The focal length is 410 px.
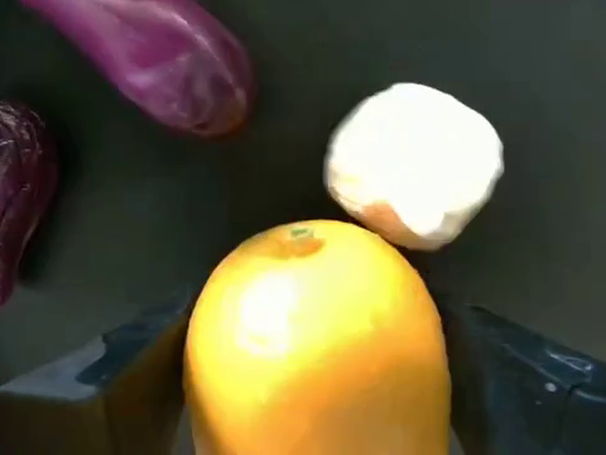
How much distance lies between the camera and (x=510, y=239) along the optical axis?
0.120 metres

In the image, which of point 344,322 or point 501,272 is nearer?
point 344,322

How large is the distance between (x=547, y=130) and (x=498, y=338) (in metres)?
0.061

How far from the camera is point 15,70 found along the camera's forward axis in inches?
4.19

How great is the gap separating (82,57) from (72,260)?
0.065 metres

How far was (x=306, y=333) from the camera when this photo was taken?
0.235ft

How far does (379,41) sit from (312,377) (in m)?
0.079

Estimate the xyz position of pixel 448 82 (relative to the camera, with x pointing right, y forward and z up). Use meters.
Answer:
(0.036, 0.104, 0.036)

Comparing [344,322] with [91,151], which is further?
[91,151]

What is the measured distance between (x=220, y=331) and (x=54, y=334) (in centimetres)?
10.4

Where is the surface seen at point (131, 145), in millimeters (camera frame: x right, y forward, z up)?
(-49, 114, 23)

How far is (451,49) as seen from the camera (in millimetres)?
101

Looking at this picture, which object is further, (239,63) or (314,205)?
(314,205)

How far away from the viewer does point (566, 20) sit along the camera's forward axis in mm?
98

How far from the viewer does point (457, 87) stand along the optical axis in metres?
0.105

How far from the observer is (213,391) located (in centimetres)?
7.3

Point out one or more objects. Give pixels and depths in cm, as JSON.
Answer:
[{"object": "white garlic bulb", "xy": [413, 162], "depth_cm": 8.3}, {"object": "orange fruit", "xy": [312, 329], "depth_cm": 7.2}]

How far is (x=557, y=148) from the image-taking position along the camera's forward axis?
0.109 metres
